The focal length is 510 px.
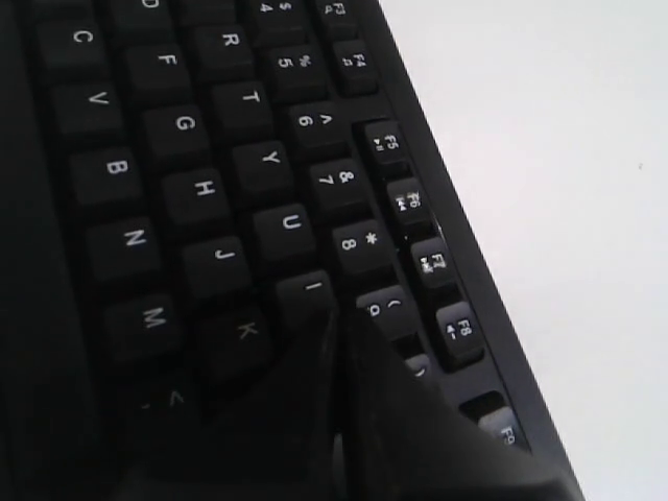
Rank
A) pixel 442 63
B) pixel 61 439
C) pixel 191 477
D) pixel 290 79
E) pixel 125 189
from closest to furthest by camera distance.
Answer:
pixel 191 477 < pixel 61 439 < pixel 125 189 < pixel 290 79 < pixel 442 63

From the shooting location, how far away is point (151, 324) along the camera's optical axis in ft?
0.384

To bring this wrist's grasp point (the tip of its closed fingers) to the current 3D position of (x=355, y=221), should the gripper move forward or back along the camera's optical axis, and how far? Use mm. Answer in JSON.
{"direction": "forward", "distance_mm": 22}

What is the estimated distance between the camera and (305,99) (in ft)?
0.504

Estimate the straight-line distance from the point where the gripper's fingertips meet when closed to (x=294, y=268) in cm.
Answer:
2.9

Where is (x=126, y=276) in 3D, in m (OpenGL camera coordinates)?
(-0.048, -0.011, -0.119)

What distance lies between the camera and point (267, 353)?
12.3cm

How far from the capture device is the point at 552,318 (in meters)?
0.180

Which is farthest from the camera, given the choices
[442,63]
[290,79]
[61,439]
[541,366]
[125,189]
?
[442,63]

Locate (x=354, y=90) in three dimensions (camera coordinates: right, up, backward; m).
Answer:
(0.006, 0.043, -0.159)

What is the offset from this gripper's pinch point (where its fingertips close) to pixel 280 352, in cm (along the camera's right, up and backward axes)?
(-1.4, 0.4, -0.5)

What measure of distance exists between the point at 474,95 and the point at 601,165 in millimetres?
62

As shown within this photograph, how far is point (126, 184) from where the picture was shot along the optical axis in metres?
0.126

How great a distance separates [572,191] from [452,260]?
8.4cm

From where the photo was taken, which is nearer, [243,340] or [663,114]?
[243,340]

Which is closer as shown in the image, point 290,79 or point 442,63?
point 290,79

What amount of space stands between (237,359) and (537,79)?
17.3 centimetres

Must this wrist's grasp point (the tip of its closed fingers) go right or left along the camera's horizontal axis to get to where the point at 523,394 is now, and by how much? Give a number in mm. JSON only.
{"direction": "right", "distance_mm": 50}

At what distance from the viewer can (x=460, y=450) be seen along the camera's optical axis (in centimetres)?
6.1

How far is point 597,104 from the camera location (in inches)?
8.88

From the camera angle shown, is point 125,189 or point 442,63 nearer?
point 125,189

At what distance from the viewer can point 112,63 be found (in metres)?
0.137

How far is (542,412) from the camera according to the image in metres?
0.142

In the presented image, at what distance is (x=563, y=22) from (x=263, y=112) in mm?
166

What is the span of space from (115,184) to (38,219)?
18mm

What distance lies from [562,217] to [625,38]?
0.113 m

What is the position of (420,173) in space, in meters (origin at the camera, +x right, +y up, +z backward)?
(0.026, 0.017, -0.155)
